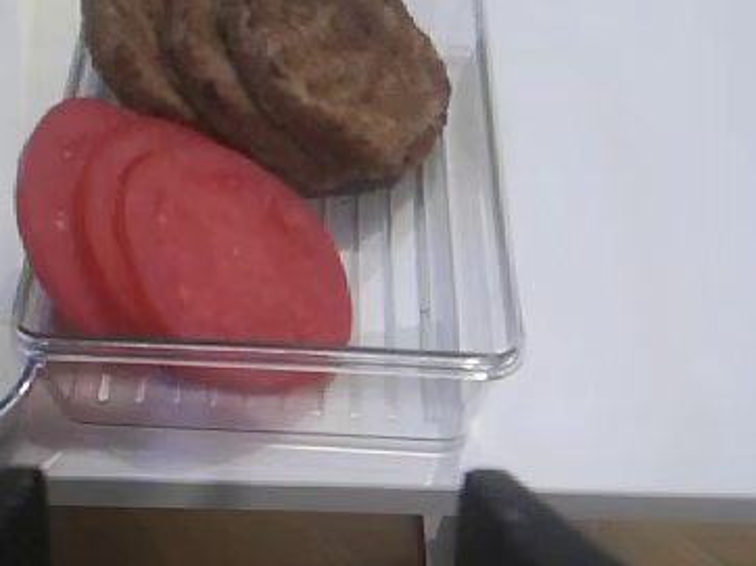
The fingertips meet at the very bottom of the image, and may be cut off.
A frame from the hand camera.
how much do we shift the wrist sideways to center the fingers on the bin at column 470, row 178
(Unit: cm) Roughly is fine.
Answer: Probably 8 centimeters to the right.
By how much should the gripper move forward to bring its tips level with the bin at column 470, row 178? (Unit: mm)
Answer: Around 247 millimeters forward.
